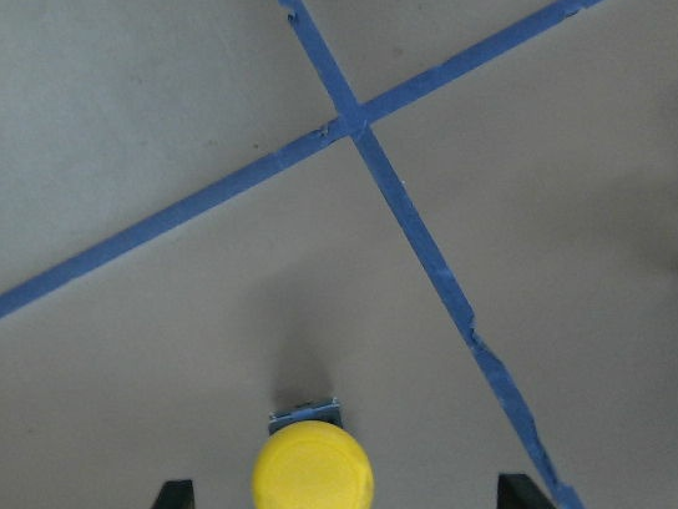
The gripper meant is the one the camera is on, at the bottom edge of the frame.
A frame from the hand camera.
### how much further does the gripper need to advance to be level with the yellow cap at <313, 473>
26 millimeters

